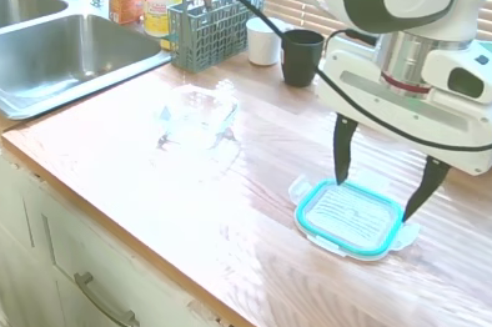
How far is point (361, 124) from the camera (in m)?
0.570
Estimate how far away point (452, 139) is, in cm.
47.6
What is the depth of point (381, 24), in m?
0.397
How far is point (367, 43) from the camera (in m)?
0.527
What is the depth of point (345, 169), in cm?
59.0
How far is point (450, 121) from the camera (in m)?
0.475
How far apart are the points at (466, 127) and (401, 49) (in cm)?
9.8
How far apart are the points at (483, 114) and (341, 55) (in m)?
0.154
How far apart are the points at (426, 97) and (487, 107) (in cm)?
5.7
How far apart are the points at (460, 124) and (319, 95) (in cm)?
15.6
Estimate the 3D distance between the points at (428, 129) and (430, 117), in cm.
1.2
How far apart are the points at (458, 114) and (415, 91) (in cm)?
4.4
